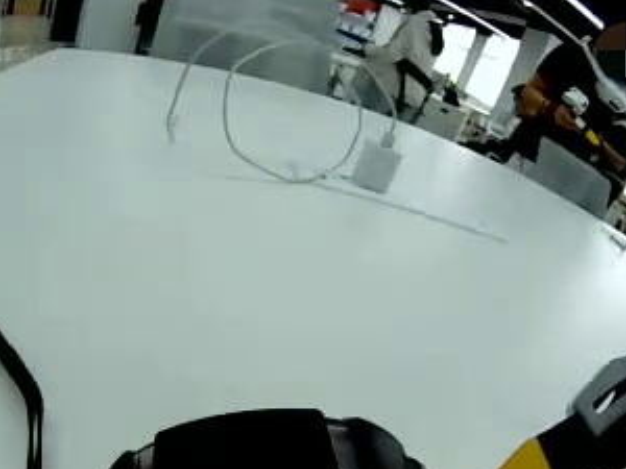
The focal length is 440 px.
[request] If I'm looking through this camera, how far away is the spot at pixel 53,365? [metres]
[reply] Around 0.171 metres
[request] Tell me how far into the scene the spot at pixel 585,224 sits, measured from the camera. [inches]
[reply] Around 43.9 inches
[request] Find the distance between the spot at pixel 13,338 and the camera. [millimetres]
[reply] Around 174 millimetres
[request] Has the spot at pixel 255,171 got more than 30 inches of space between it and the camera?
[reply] No
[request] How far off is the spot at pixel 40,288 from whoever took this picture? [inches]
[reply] Around 8.3 inches
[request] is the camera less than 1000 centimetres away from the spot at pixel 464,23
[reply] Yes
